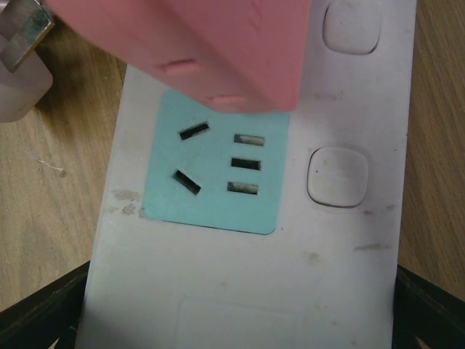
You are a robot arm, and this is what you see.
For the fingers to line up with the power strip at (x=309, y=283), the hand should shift 0.7 inches right.
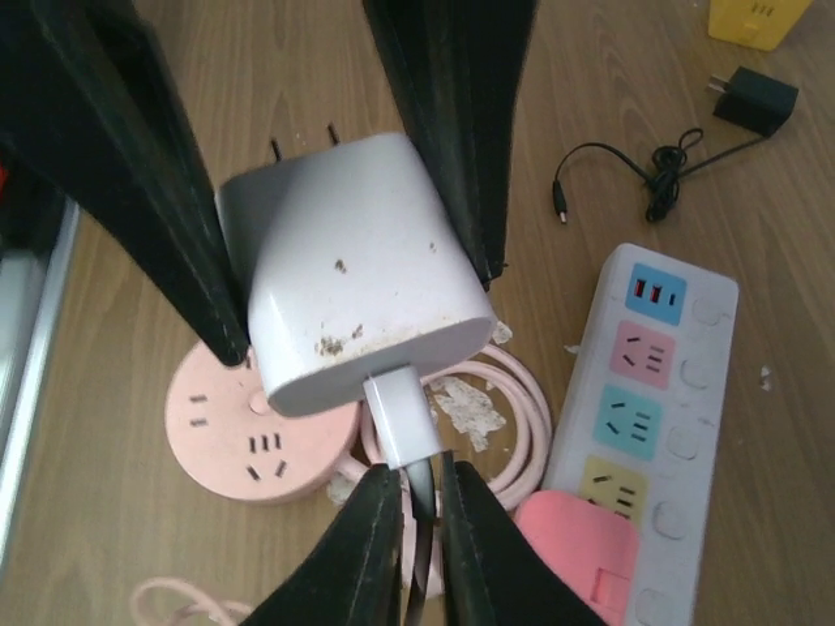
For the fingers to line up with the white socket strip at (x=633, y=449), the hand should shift 4.4 inches right.
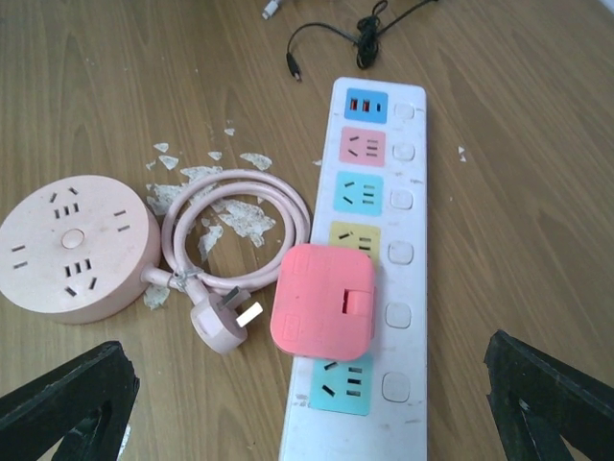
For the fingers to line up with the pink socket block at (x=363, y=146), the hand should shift 1.6 inches right.
